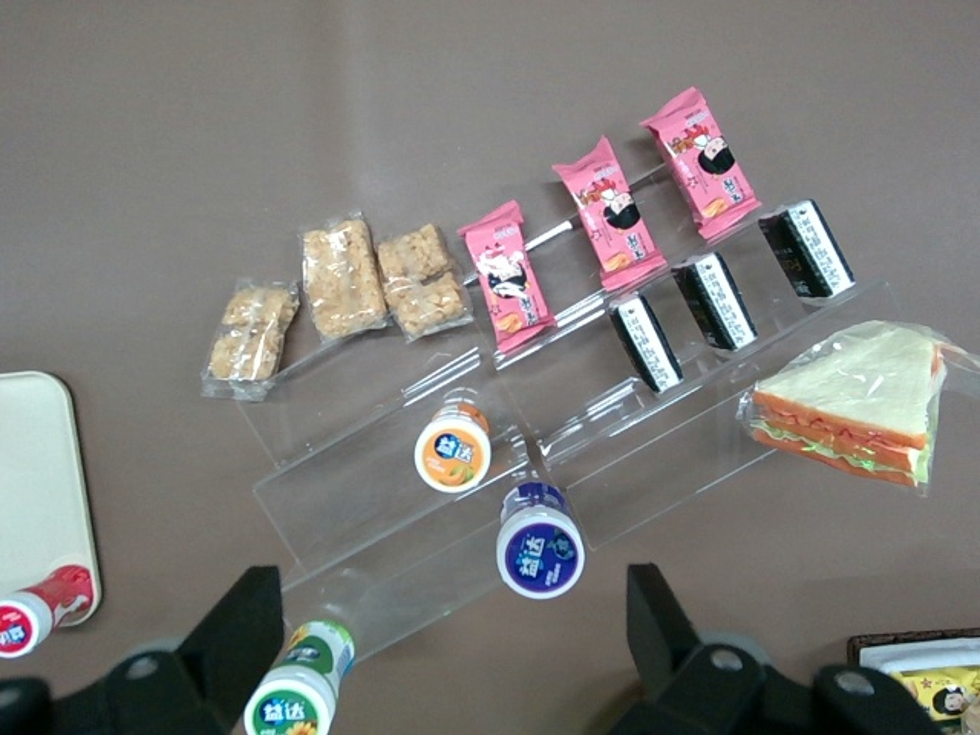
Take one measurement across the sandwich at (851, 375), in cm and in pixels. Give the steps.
Real size ≈ 10.0 cm
Opposite edges: (834, 465), (862, 323)
Apparent size = sqrt((862 - 834)^2 + (465 - 323)^2) = 145 px
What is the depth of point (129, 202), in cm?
58.0
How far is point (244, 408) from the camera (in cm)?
59.4
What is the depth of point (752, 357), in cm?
57.7
